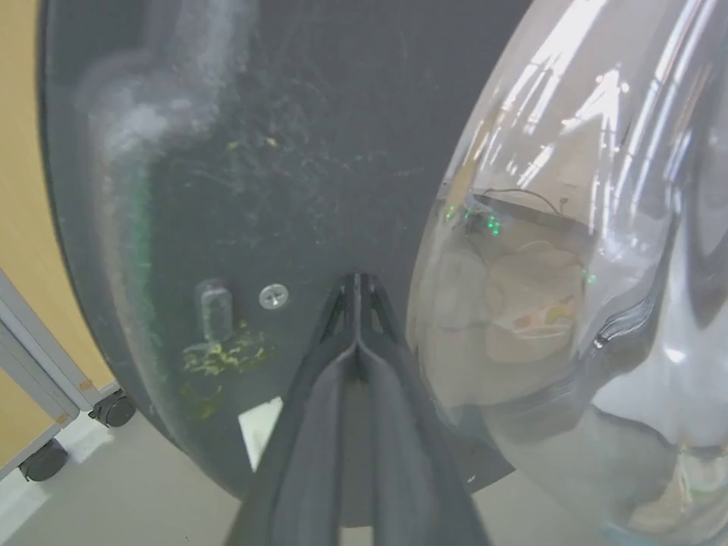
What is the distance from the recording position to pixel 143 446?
0.636 metres

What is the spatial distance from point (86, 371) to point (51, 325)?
0.107 m

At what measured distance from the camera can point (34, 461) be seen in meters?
0.563

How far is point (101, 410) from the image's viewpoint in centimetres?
63.9

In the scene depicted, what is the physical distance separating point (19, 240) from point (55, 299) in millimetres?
96

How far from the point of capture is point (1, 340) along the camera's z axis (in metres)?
0.455

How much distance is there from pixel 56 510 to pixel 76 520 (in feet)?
0.142

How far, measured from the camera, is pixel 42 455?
0.572 m

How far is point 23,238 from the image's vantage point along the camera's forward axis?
1.419 ft

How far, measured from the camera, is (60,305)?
0.499 meters

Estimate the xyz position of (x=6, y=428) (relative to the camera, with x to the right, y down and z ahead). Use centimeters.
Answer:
(-50.1, 21.9, 50.0)

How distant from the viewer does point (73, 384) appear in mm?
563

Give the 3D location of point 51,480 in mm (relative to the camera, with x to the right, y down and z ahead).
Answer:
(-511, 339, 587)

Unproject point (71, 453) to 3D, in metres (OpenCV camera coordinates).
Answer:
(-0.506, 0.312, 0.628)

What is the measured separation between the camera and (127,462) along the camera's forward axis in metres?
0.614

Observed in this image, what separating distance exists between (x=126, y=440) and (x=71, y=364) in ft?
0.612
